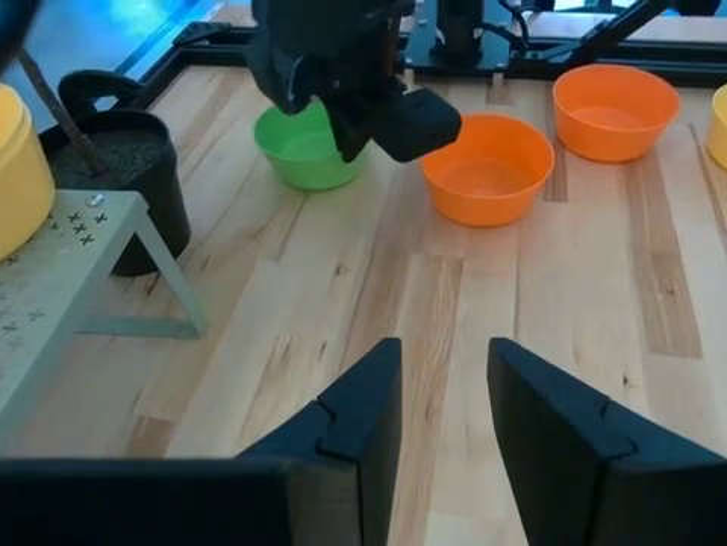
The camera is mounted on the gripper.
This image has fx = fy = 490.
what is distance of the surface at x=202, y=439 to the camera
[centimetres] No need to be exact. 33 centimetres
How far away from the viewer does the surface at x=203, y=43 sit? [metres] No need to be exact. 0.69 metres
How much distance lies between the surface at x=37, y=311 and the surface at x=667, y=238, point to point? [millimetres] 446 millimetres
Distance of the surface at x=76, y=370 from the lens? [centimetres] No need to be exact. 38 centimetres
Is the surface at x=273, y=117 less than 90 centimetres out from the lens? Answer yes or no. yes
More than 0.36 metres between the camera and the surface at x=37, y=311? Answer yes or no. no
